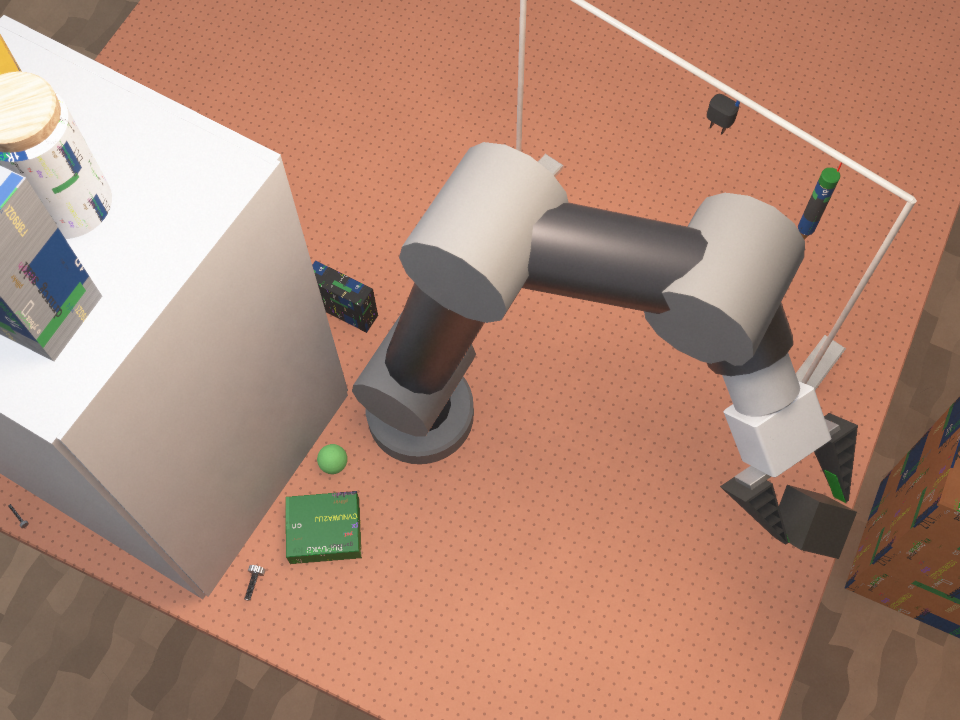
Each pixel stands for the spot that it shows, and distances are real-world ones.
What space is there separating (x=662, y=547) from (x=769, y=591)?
0.415ft

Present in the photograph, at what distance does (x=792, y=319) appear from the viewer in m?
1.432

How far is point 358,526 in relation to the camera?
1.300 meters

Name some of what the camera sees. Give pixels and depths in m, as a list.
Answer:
- ball [332, 459]: 1.325 m
- cube [815, 521]: 1.020 m

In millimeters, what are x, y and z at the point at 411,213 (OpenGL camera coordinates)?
(-89, 191, -1504)

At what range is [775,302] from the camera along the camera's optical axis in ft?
3.027

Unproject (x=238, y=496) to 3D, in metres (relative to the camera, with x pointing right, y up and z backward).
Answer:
(-0.257, -0.145, -1.229)

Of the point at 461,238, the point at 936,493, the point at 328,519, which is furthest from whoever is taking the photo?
the point at 936,493

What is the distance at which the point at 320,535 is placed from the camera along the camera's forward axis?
1290mm

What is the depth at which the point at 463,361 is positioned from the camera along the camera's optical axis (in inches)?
49.51

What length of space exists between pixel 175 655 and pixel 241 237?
140.9 centimetres

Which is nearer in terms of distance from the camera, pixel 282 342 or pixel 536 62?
pixel 282 342

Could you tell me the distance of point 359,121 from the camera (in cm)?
156.7

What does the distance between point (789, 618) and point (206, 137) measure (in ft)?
2.633

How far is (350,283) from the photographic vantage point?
4.525ft

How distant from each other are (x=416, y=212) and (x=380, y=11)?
1.124 ft

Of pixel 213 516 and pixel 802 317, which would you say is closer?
pixel 213 516

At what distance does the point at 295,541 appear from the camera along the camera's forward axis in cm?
128.8
